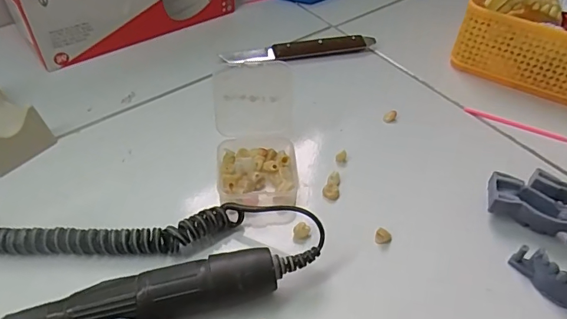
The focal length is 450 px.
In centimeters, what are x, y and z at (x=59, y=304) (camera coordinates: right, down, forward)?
(-11.9, 7.7, 24.2)

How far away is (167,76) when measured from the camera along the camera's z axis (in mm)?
411

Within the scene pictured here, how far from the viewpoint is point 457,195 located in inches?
12.69

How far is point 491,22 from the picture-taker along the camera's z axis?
0.386m

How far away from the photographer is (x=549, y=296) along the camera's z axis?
10.67 inches

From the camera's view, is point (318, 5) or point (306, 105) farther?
point (318, 5)

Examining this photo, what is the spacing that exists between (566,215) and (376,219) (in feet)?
0.393

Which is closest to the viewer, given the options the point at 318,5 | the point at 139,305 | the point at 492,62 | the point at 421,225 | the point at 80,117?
the point at 139,305

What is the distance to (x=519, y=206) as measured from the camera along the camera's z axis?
298 millimetres

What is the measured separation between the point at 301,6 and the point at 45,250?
358mm

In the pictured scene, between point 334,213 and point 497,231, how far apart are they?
0.109 meters

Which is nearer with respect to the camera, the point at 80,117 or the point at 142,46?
the point at 80,117

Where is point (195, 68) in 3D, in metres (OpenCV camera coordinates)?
(-0.081, -0.084, 0.421)

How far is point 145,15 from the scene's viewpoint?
0.422 meters

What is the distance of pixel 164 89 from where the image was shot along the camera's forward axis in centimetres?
39.8

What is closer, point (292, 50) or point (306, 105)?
point (306, 105)

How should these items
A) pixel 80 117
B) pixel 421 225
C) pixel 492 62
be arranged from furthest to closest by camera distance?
pixel 492 62 > pixel 80 117 > pixel 421 225

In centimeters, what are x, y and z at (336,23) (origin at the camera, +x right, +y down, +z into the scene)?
(5.7, -14.6, 48.8)

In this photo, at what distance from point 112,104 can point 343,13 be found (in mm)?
268

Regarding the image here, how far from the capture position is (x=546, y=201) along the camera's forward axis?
299 millimetres

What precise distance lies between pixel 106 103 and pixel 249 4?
206 millimetres

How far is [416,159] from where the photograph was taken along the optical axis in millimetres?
347

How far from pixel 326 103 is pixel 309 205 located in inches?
4.18
